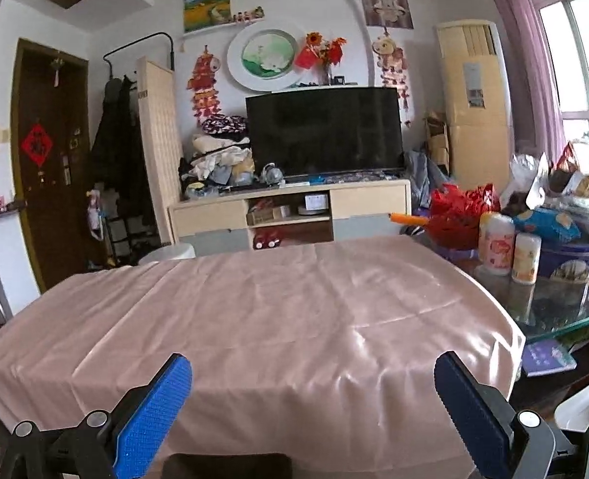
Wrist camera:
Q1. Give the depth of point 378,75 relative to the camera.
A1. roughly 6.6 ft

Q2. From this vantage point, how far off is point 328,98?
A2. roughly 6.4 ft

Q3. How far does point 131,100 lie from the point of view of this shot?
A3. roughly 6.7 ft

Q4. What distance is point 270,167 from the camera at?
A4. roughly 6.4 ft

